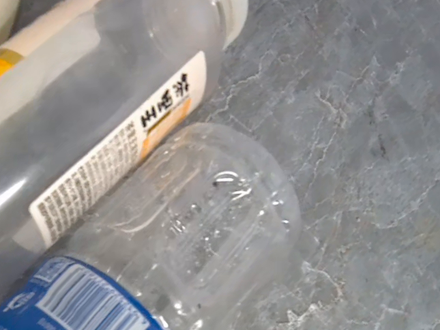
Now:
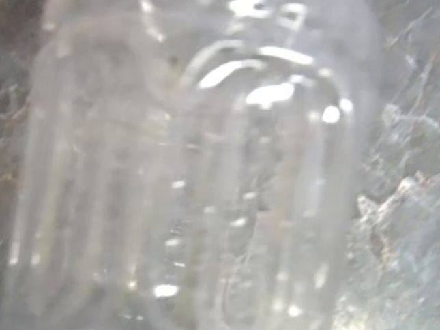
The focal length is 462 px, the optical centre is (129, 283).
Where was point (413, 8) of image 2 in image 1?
[318, 212]
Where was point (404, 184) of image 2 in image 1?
[311, 307]
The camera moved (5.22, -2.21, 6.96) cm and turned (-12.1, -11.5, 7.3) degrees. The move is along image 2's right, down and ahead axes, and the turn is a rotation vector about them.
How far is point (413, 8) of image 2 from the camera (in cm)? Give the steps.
Match in image 1: (318, 212)
Lens distortion: small, but non-square pixels can throw off triangulation
Estimated depth ≈ 12.9 cm
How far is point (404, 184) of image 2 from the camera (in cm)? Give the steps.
Match in image 1: (311, 307)
Lens distortion: small, but non-square pixels can throw off triangulation
Estimated depth ≈ 13.2 cm
